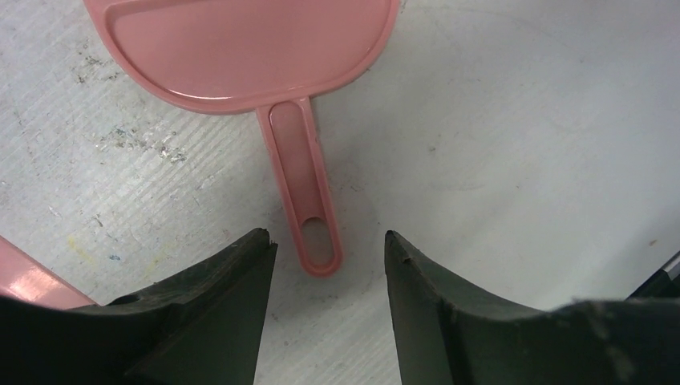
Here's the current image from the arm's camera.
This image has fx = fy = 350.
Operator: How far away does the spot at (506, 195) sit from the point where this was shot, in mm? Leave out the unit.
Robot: 178
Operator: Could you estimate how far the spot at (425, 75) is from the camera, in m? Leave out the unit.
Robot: 0.159
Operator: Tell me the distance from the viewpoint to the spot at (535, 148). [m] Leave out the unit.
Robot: 0.176
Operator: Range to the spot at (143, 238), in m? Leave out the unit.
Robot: 0.149
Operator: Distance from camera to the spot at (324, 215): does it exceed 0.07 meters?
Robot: yes
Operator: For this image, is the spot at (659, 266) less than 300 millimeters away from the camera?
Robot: yes
